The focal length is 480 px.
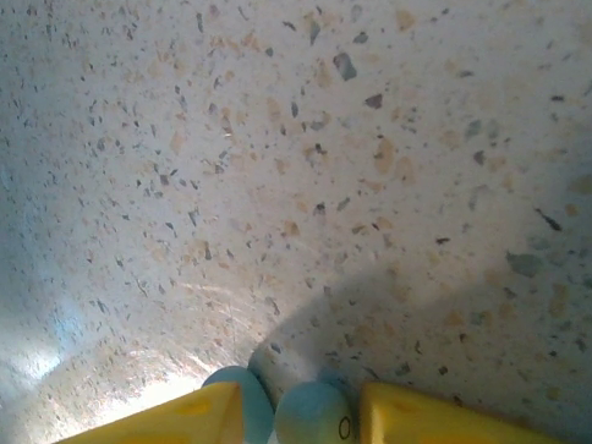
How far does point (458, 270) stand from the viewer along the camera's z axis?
0.241 feet

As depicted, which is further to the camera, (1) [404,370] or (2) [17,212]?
(2) [17,212]

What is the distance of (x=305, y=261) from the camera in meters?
0.094

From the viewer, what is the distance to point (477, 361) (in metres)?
0.075

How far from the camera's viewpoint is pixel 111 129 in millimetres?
127

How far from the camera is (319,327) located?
3.78 inches

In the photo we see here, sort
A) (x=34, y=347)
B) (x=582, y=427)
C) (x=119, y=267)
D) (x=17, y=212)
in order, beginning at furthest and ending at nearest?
(x=34, y=347)
(x=17, y=212)
(x=119, y=267)
(x=582, y=427)

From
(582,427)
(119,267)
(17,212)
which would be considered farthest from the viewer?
(17,212)

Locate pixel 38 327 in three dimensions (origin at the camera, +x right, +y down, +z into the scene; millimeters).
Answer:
(-115, 47, 210)

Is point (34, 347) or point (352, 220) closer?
point (352, 220)

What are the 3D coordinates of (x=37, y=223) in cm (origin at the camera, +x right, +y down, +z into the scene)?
(-9.8, 0.1, 17.9)

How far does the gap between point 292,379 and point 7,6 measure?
14.1 cm

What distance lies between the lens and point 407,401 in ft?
0.260

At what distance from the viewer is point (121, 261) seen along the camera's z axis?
0.468 ft

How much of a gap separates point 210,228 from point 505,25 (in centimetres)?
7.3

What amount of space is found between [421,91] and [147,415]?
0.065m

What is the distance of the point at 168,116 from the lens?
0.360 feet

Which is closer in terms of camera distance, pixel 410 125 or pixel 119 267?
pixel 410 125

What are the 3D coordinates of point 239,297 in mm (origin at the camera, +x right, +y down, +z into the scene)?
(-13, 18, 110)

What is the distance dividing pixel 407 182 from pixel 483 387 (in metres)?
0.035

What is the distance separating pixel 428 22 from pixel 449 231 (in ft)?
0.099

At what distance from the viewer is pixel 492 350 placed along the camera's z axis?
73 mm

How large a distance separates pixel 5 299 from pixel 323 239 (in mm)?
209
